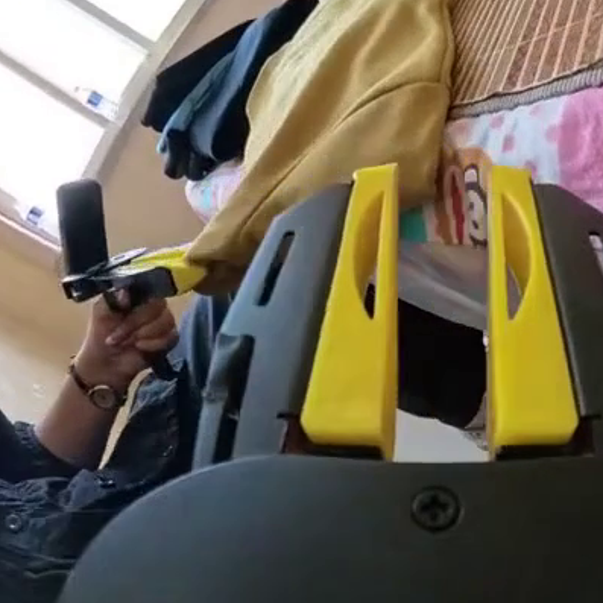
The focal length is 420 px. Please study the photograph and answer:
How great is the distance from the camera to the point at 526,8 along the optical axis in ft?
0.717

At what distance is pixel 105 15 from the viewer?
1.633 meters

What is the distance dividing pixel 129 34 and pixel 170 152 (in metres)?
1.134

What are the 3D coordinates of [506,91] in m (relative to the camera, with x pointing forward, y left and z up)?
(0.214, -0.121, 0.125)

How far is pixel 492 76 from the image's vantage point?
0.229 metres

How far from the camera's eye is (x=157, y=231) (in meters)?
1.869

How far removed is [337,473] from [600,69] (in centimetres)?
21.8

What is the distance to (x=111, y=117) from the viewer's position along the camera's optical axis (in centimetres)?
170.9

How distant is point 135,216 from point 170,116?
0.881 metres

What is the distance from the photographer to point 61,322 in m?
1.864

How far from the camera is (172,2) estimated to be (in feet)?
5.729

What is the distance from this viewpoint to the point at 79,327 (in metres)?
1.898

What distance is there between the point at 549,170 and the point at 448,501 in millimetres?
192

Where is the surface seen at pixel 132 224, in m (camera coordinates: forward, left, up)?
(1.842, 0.750, 0.298)

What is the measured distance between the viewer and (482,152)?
8.87 inches

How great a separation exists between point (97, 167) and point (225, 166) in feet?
3.734

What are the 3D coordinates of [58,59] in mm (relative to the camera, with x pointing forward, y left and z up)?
(1640, 1189, 968)
